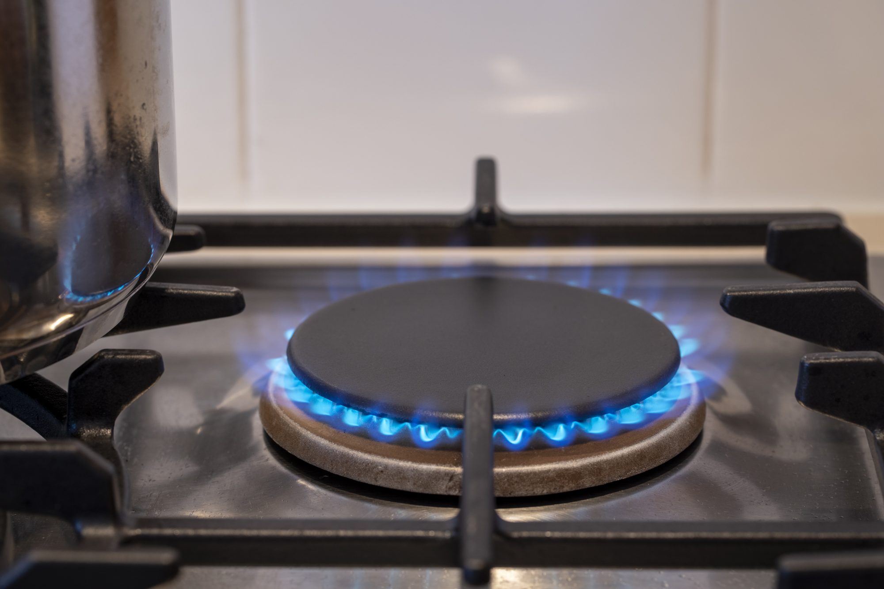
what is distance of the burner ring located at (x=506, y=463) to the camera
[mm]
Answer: 263 mm
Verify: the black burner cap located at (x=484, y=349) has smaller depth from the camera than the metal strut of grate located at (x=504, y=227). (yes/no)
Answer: yes
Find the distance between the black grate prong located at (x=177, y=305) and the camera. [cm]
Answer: 31.4 cm
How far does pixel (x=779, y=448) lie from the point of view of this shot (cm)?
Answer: 29.5 cm
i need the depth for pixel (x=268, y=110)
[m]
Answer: 0.453 m
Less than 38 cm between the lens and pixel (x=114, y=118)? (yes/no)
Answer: yes
